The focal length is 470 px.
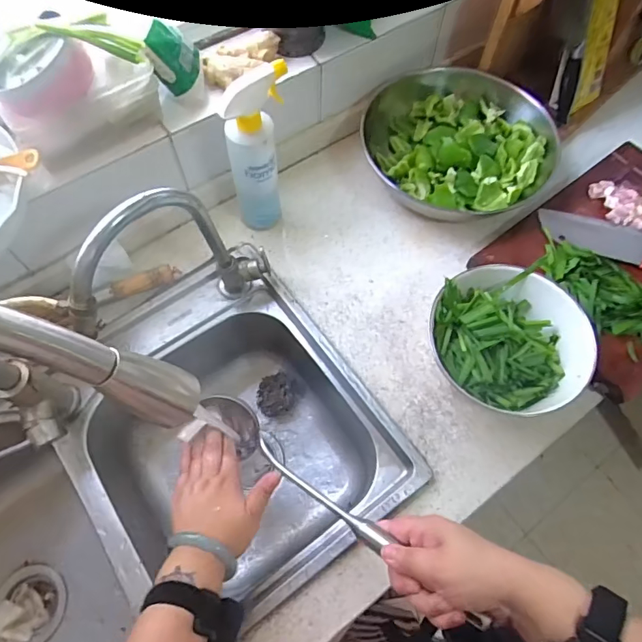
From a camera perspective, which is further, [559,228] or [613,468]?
[613,468]

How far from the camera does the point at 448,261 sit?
0.730 metres

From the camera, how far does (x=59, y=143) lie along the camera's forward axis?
57.7 cm

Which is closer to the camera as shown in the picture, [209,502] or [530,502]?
[209,502]

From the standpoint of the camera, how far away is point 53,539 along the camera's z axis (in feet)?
2.468

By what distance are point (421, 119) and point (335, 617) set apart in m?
0.776

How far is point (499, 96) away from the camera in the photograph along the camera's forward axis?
0.804m

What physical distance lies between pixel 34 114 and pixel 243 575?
0.653 metres

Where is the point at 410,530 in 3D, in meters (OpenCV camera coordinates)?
(0.083, 0.193, 0.432)

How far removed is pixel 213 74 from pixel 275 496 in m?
0.635

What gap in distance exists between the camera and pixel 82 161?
2.010 feet

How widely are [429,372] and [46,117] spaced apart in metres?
0.573

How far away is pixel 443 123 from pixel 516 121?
0.396ft

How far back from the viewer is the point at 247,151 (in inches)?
23.54

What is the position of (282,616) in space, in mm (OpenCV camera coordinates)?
(-43, 333, 527)

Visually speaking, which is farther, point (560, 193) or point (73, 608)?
point (560, 193)

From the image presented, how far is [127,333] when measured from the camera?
664mm

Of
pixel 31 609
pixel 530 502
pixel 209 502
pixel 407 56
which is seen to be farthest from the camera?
pixel 530 502

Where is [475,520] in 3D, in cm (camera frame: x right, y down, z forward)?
(46.8, 60.5, 141.3)

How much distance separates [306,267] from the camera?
71.8 cm

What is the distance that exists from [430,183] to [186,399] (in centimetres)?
55.5

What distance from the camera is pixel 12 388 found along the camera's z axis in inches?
20.23

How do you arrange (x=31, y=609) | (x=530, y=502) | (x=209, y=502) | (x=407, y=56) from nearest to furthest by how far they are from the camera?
(x=209, y=502) → (x=31, y=609) → (x=407, y=56) → (x=530, y=502)
